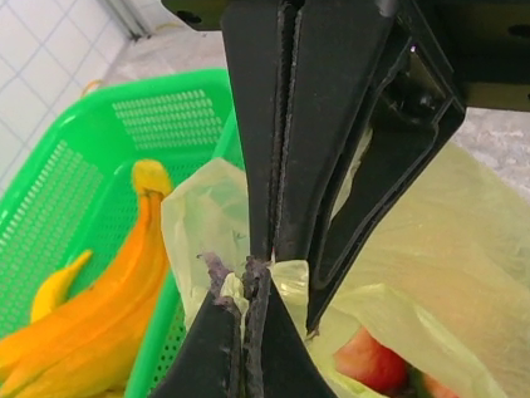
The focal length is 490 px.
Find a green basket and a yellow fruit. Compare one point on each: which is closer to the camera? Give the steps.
Green basket: at (67, 205), depth ≈ 55.9 cm
Yellow fruit: at (53, 293), depth ≈ 48.8 cm
Depths: 48.8 < 55.9
Answer: yellow fruit
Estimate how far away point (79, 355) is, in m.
0.357
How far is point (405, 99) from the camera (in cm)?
13.3
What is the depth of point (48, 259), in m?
0.529
